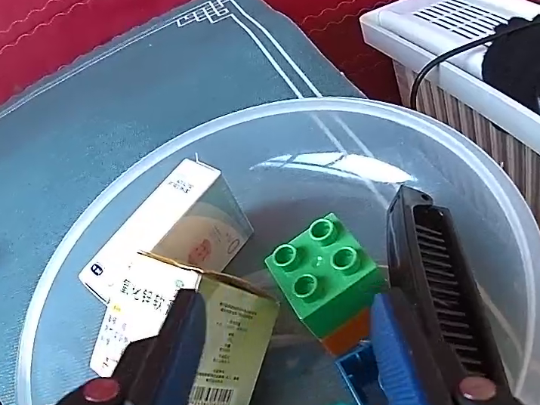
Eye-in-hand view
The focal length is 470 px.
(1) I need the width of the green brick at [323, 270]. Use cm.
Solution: 3.1cm wide.
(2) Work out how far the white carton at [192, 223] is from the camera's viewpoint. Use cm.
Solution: Estimated at 19.3cm.
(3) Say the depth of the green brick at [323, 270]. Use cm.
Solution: 15.6cm.
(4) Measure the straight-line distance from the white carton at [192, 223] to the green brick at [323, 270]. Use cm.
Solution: It's about 6.5cm.
